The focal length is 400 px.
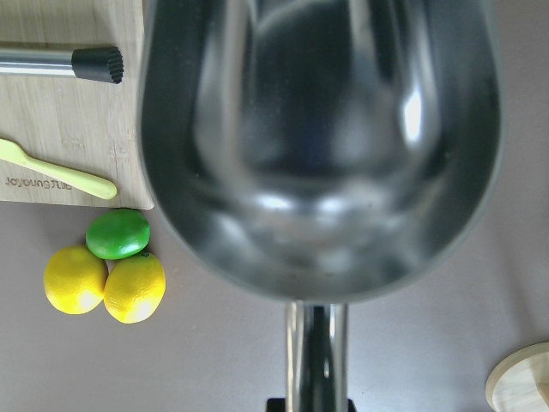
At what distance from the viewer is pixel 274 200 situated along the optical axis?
17.6 cm

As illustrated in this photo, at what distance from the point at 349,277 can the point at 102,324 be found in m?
0.46

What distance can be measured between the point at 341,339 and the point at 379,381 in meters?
0.47

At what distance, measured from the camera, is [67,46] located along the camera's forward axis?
0.36 metres

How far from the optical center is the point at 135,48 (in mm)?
362

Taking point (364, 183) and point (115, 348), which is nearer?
point (364, 183)

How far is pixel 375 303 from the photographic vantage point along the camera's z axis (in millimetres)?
501

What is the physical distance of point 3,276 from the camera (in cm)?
49.3

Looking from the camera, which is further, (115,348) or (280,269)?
(115,348)

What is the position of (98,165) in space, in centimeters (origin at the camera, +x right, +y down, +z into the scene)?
(-18.3, -4.1, 40.9)

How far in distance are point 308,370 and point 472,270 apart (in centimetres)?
40.6

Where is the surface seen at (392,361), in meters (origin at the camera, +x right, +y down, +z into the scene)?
(0.159, 0.214, 0.541)

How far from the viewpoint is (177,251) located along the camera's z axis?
1.548 ft

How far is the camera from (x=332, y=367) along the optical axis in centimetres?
14.1

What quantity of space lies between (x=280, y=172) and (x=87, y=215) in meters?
0.35

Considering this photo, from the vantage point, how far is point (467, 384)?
1.829 feet

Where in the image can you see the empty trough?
(317, 146)

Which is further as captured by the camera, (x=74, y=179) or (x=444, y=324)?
(x=444, y=324)
